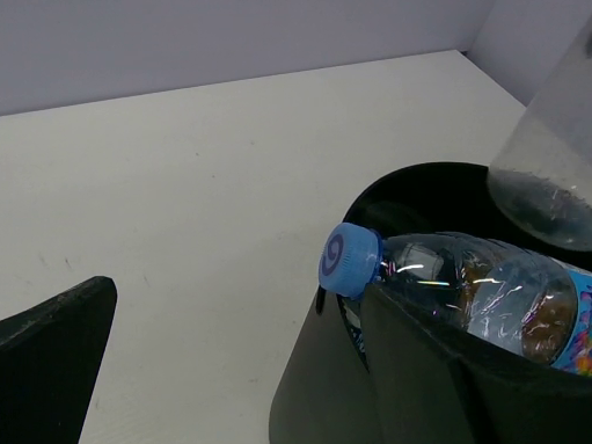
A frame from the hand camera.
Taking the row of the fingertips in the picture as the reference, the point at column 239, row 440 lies below it.
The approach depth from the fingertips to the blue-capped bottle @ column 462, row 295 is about 2.4 centimetres.
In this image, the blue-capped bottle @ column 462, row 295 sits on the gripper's right.
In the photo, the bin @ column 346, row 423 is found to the right of the gripper.
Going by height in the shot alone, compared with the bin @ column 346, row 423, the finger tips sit higher.
